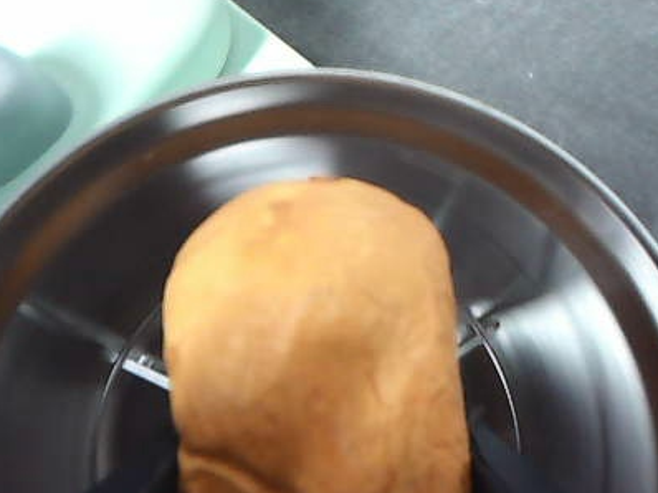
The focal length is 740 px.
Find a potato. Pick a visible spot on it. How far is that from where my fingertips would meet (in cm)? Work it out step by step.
Where the fingertips would meet: at (326, 445), depth ≈ 12.3 cm
Potato: at (316, 402), depth ≈ 8.8 cm
Forward = object depth - fingertip depth = 8.8 - 12.3 = -3.5 cm
Right of the fingertips ≈ -0.1 cm
Down from the fingertips ≈ -1.4 cm
Total distance = √(forward² + right² + down²) = √((-3.5)² + (-0.1)² + (-1.4)²) = 3.8 cm
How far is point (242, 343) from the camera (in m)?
0.090
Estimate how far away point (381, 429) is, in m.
0.090
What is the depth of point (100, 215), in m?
0.152
